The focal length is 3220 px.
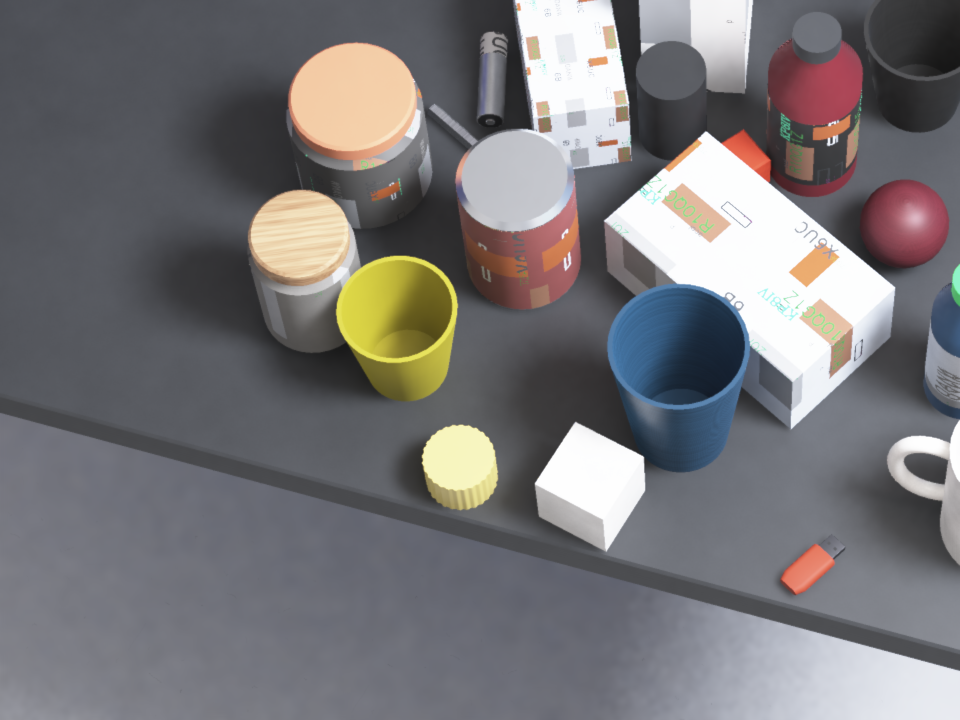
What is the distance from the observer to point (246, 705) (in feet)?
9.25

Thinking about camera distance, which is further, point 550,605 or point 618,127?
point 550,605

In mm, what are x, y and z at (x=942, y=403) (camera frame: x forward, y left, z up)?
(2011, -289, -27)

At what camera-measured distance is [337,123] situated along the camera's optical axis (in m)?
2.03

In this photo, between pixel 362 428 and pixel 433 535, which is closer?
pixel 362 428

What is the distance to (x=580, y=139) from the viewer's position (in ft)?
6.86

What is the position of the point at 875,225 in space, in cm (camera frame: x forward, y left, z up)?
(203.5, -25.0, 8.5)

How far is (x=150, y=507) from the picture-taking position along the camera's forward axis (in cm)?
291.4

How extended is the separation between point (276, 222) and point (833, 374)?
14.20 inches

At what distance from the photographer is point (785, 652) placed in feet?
9.21

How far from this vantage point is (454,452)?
78.75 inches

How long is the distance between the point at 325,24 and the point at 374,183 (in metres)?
0.18

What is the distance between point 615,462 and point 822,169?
0.828 ft

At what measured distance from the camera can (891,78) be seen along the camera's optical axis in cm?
205.4

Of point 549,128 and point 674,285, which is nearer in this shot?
point 674,285

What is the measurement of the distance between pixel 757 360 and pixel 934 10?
28.0cm

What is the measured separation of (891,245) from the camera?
203.3cm
